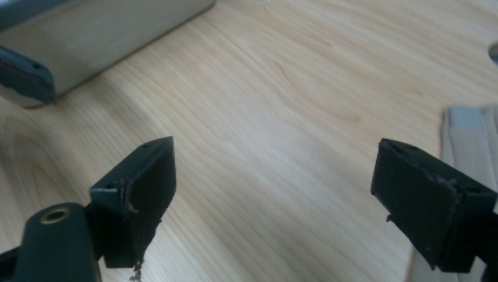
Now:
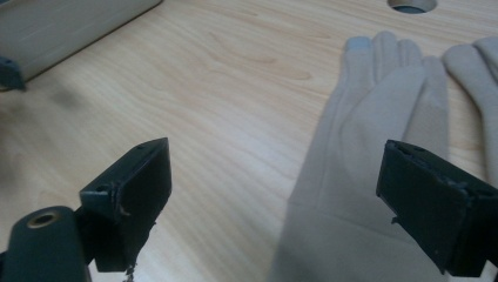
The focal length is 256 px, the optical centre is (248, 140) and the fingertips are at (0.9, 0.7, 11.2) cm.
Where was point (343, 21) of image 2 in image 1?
[437, 74]
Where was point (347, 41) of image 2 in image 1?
[447, 109]
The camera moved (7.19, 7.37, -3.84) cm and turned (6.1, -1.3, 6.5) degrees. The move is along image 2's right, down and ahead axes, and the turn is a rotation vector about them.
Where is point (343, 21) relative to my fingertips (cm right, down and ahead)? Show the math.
Same point in image 1: (437, 74)
Lens distortion: small
With the camera's turn undone = (437, 74) rotated by (-6.1, 1.3, -6.5) degrees = (434, 81)
Parallax in x = 434 - 343 = 91 px
Pixels from centre = 434 - 248 = 186 px
Depth = (focal length · move right - pixels from centre · move ahead) / parallax = (256 · 7.19 - 186 · (-3.84)) / 91 = (1840.64 - (-714.24)) / 91 = 2554.88 / 91 = 28.1 cm
Right of the camera = (x - centre x) · depth / focal length = (343 - 248) · 28.1 / 256 = 10.4 cm
Down from the camera = (y - centre y) · depth / focal length = (21 - 140) · 28.1 / 256 = -13.1 cm
Offset = (right, down, depth) - fingertips = (10.4, -13.1, 28.1) - (0.9, 0.7, 11.2) = (9.5, -13.8, 16.9) cm
Between the fingers? no
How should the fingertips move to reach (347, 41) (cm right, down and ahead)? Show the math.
Same point in image 1: (447, 109)
Lens distortion: small
With the camera's turn undone = (447, 109) rotated by (-6.1, 1.3, -6.5) degrees = (451, 113)
Parallax in x = 451 - 347 = 104 px
Pixels from centre = 451 - 248 = 203 px
Depth = (focal length · move right - pixels from centre · move ahead) / parallax = (256 · 7.19 - 203 · (-3.84)) / 104 = (1840.64 - (-779.52)) / 104 = 2620.16 / 104 = 25.2 cm
Right of the camera = (x - centre x) · depth / focal length = (347 - 248) · 25.2 / 256 = 9.7 cm
Down from the camera = (y - centre y) · depth / focal length = (41 - 140) · 25.2 / 256 = -9.7 cm
Offset = (right, down, depth) - fingertips = (9.7, -9.7, 25.2) - (0.9, 0.7, 11.2) = (8.8, -10.4, 14.0) cm
Between the fingers? no
